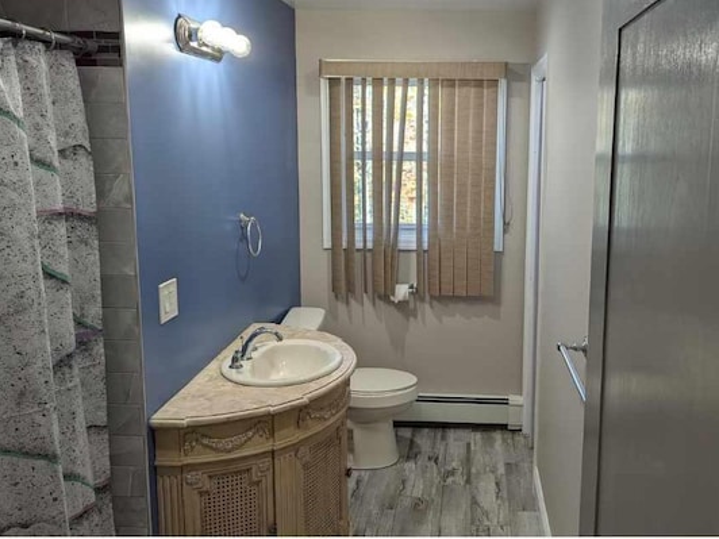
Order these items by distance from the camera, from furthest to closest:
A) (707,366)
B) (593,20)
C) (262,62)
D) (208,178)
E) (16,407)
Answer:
(262,62) > (208,178) > (593,20) > (16,407) > (707,366)

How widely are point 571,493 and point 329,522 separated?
2.89 feet

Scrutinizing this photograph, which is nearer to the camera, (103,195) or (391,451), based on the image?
(103,195)

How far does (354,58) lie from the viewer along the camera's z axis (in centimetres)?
378

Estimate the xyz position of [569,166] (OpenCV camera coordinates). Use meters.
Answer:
(0.72, -0.35, 2.43)

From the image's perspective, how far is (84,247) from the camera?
1941 millimetres

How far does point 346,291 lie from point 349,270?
0.39 ft

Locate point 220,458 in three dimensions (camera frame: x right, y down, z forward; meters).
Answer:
(-0.42, 0.57, 2.17)

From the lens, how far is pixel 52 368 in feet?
5.81

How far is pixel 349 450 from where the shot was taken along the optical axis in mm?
3699

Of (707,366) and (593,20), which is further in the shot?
(593,20)

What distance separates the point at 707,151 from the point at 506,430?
3.48 meters

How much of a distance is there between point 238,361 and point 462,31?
7.16ft

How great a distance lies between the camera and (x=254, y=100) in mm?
3124

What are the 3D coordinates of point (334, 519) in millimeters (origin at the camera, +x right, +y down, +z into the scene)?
(-93, 935, 2674)

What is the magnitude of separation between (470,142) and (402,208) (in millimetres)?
514

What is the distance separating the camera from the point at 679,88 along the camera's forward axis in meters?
0.87

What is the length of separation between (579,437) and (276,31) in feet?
7.74

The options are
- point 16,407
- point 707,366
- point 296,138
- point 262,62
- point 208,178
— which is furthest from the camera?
point 296,138

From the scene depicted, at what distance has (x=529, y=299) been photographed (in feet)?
12.4

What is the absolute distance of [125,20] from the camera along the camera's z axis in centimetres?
192

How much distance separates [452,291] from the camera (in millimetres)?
3910

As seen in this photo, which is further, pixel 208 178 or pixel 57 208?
pixel 208 178
